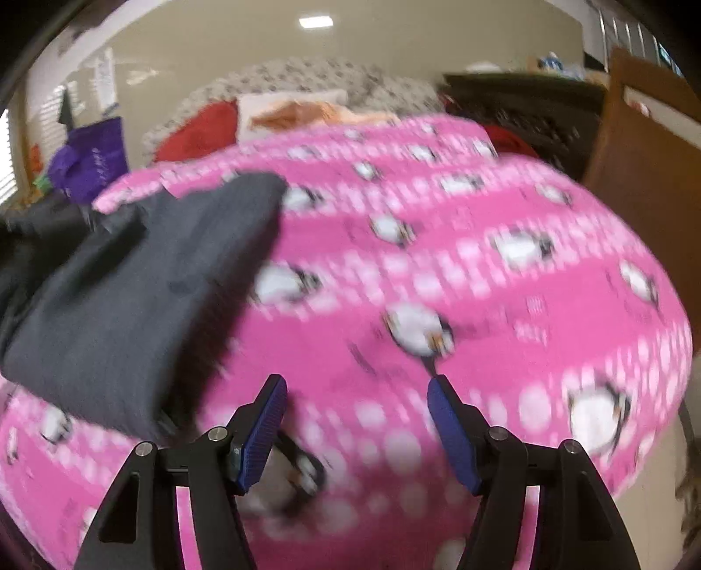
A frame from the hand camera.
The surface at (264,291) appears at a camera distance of 7.6 inches.
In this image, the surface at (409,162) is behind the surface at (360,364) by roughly 7.6 inches.
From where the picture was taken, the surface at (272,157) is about 13.7 inches away.
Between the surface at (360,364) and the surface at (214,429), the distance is 3.4 inches.
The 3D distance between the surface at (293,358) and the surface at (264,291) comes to 2.7 inches.
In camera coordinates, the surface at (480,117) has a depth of 30.4 inches.
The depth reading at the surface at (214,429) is 2.9 inches.
